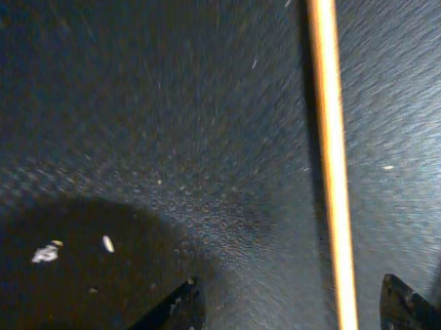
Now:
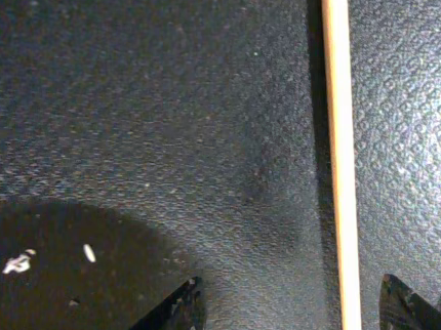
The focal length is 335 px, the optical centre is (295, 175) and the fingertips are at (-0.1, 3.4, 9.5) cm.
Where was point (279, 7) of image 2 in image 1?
[274, 23]
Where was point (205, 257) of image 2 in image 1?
[211, 248]
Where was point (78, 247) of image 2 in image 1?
[98, 238]
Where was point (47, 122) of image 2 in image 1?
[74, 127]
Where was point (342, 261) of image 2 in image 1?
[337, 255]
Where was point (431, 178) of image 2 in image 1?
[416, 174]
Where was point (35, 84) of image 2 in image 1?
[63, 94]
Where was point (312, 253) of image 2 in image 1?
[309, 244]
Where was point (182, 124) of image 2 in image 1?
[190, 127]
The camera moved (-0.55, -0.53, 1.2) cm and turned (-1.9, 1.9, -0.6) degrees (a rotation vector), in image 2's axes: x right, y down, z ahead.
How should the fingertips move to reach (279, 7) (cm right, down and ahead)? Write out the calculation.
Match in image 1: (274, 23)
Lens distortion: small
Without the rotation = (274, 23) rotated by (1.9, -1.9, 0.6) degrees = (264, 9)
Disparity in x = 264 − 279 = -15 px
Pixels from centre = 264 − 295 = -31 px
Depth = (focal length × move right − pixels from centre × move ahead) ÷ disparity = (335 × (-0.55) − (-31) × 1.2) ÷ (-15) = (-184.25 − (-37.2)) ÷ (-15) = -147.05 ÷ (-15) = 9.8 cm
Right of the camera = (x − centre x) × depth ÷ focal length = (279 − 295) × 9.8 ÷ 335 = -0.5 cm
Down from the camera = (y − centre y) × depth ÷ focal length = (7 − 175) × 9.8 ÷ 335 = -4.9 cm
Offset = (right, down, depth) − fingertips = (-0.5, -4.9, 9.8) − (-0.1, 3.4, 9.5) = (-0.4, -8.3, 0.3) cm
Between the fingers? no
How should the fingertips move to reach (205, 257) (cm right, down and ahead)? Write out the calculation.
Match in image 1: (211, 248)
Lens distortion: small
Without the rotation = (211, 248) rotated by (1.9, -1.9, 0.6) degrees = (199, 236)
Disparity in y = 236 − 257 = -21 px
Pixels from centre = 236 − 175 = 61 px
Depth = (focal length × move down − pixels from centre × move ahead) ÷ disparity = (335 × (-0.53) − 61 × 1.2) ÷ (-21) = (-177.55 − 73.2) ÷ (-21) = -250.75 ÷ (-21) = 11.9 cm
Right of the camera = (x − centre x) × depth ÷ focal length = (205 − 295) × 11.9 ÷ 335 = -3.2 cm
Down from the camera = (y − centre y) × depth ÷ focal length = (257 − 175) × 11.9 ÷ 335 = 2.9 cm
Offset = (right, down, depth) − fingertips = (-3.2, 2.9, 11.9) − (-0.1, 3.4, 9.5) = (-3.1, -0.5, 2.4) cm
Between the fingers? no
